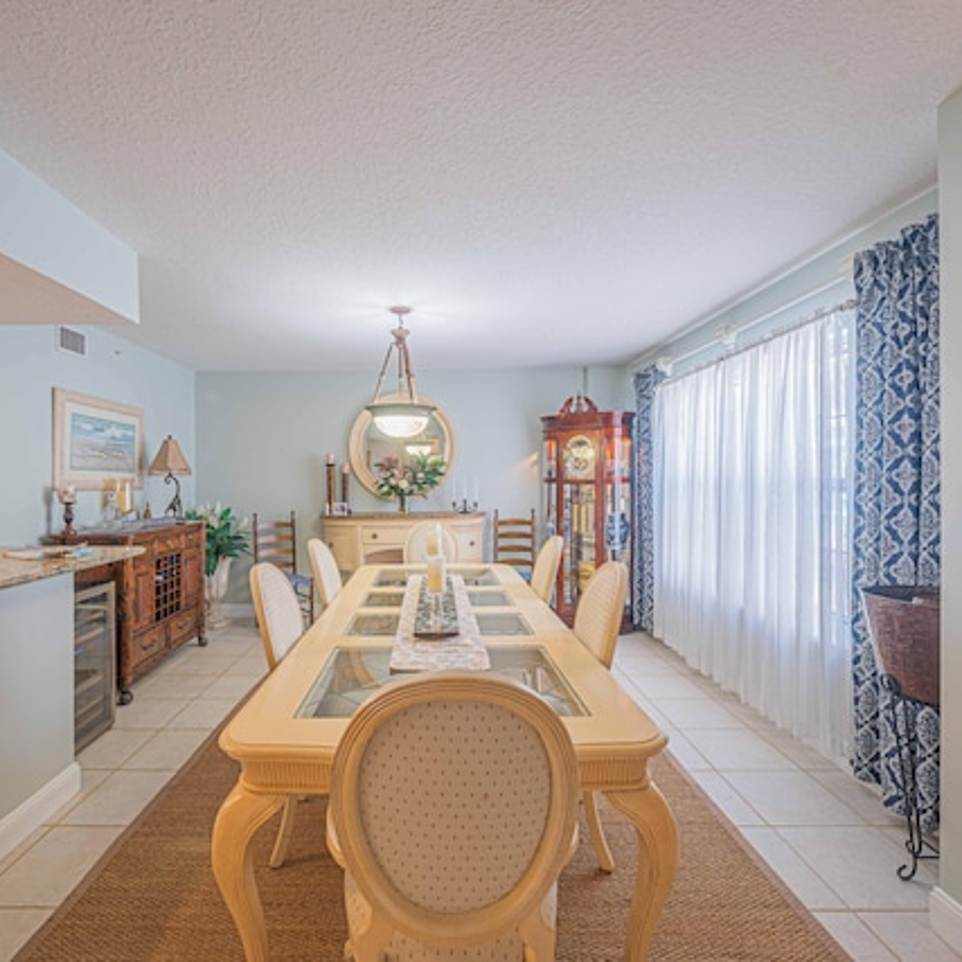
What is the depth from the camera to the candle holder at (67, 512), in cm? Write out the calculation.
Edges: (66, 486), (66, 537)
Physical span parallel to the image plane: about 30.6 cm
Apparent span = 537 - 486 = 51 px
Focal length: about 590 px
Depth = focal length * physical span / apparent span = 590 * 30.6 / 51 = 354.0 cm
